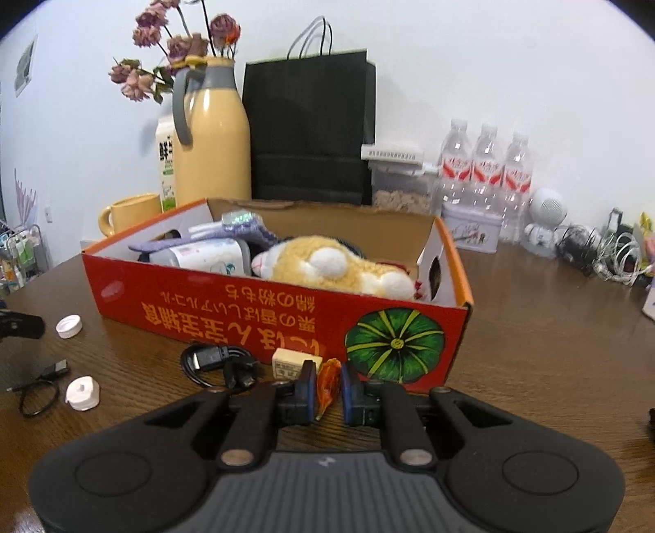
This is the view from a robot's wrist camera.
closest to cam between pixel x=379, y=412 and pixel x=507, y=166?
pixel x=379, y=412
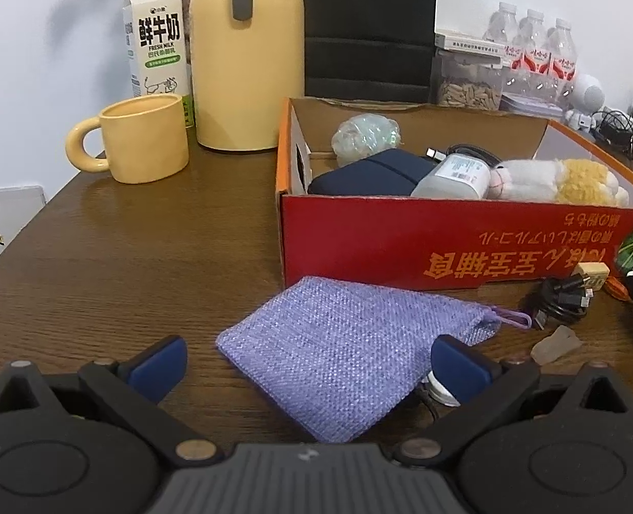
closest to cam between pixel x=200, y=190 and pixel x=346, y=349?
pixel x=346, y=349
